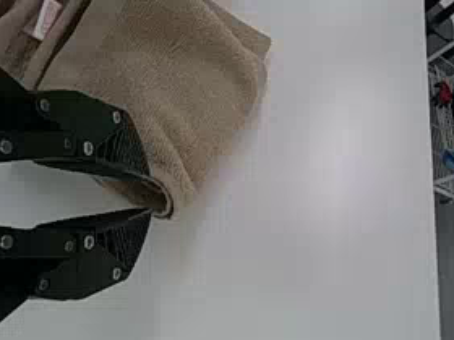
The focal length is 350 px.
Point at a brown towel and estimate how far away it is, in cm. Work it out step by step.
Position in the image: (162, 57)
Edges: (73, 33), (232, 138)
Apparent size = sqrt((232 - 73)**2 + (138 - 33)**2) = 191 px
Actual size ~ 13.4 cm
Distance from the camera = focal length * actual size / apparent size = 350 * 13.4 / 191 = 24.6 cm
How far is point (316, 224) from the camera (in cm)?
33.5
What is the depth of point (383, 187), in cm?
39.6
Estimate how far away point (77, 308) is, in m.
0.223
